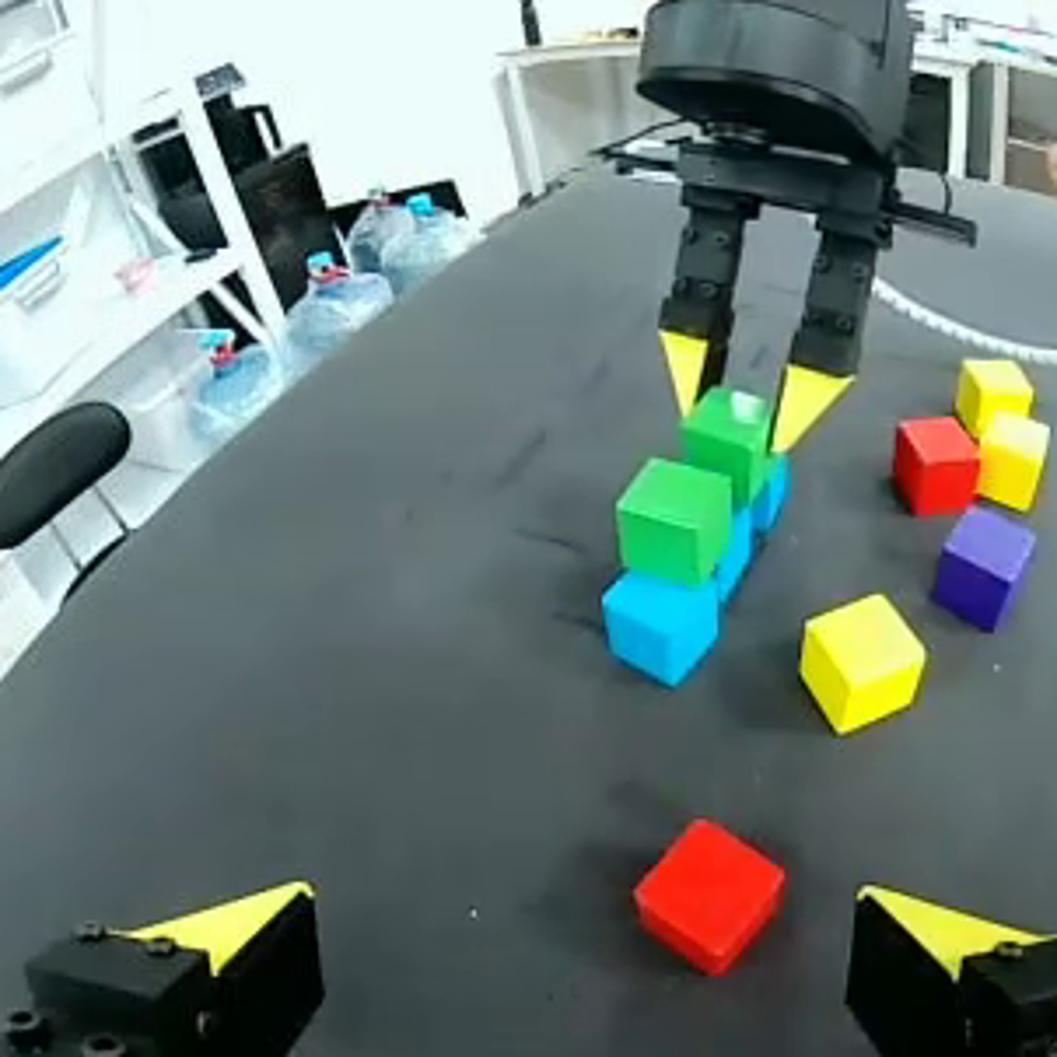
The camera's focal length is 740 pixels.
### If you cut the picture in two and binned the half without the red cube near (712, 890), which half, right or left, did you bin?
left

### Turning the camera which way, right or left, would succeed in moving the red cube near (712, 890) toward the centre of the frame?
right

